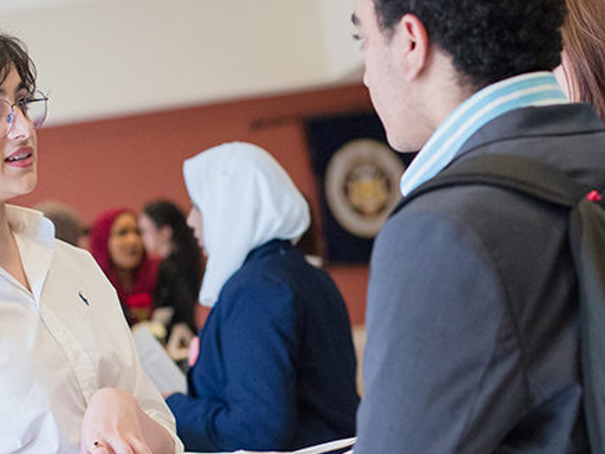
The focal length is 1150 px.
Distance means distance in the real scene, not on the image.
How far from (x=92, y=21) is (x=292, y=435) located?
278 inches

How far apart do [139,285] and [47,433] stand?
13.5 feet

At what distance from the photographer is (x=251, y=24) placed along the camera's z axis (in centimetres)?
947

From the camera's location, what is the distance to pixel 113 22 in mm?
9236

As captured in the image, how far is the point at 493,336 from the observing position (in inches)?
42.9

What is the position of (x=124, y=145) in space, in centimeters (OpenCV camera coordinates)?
(-157, -72, 1024)

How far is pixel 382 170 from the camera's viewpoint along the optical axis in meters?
10.7

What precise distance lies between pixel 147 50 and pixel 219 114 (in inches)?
49.0

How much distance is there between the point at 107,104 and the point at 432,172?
8144mm

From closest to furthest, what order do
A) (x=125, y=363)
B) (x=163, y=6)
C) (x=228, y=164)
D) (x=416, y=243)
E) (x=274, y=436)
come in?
1. (x=416, y=243)
2. (x=125, y=363)
3. (x=274, y=436)
4. (x=228, y=164)
5. (x=163, y=6)

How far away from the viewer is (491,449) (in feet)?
3.61

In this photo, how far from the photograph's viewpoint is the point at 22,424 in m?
1.74

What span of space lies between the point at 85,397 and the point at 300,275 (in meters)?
1.09

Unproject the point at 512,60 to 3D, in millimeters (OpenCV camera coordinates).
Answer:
(227, -180, 1239)

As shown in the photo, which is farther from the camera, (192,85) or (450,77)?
(192,85)

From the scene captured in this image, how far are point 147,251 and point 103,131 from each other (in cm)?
461

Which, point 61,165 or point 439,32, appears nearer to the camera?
point 439,32

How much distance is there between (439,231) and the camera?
1.11 m

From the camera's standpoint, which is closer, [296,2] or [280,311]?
[280,311]

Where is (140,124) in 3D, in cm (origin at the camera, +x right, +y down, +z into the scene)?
(-143, -91, 1029)

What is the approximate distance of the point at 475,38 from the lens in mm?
1219

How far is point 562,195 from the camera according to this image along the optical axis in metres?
1.13

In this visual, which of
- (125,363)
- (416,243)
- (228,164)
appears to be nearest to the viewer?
(416,243)
